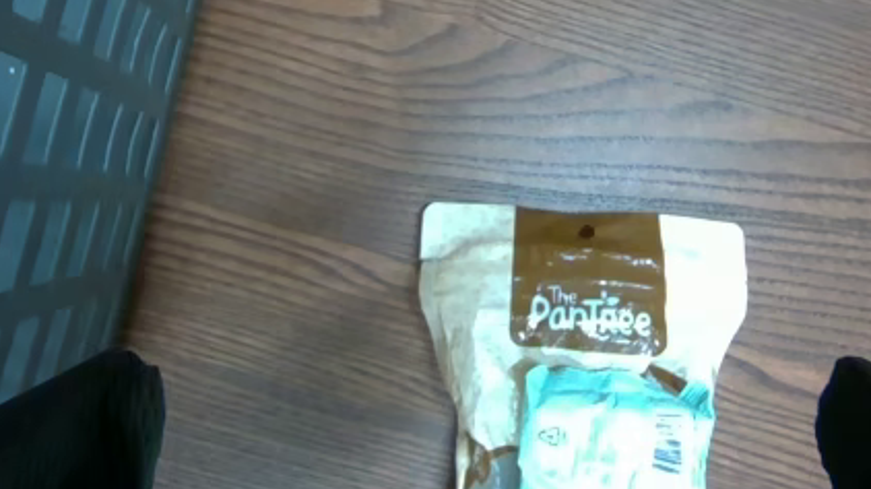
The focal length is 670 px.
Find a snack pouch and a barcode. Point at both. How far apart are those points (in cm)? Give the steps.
Snack pouch: at (583, 306), depth ≈ 29.6 cm
Barcode: at (669, 419), depth ≈ 27.2 cm
Difference in the image plane ≈ 5.2 cm
Depth difference = 29.6 - 27.2 = 2.4 cm
Straight-line distance = sqrt(difference in the image plane^2 + depth difference^2) = sqrt(5.2^2 + 2.4^2) = 5.7 cm
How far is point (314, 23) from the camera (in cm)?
34.0
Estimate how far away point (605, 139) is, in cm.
34.2
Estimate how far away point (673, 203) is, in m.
0.34
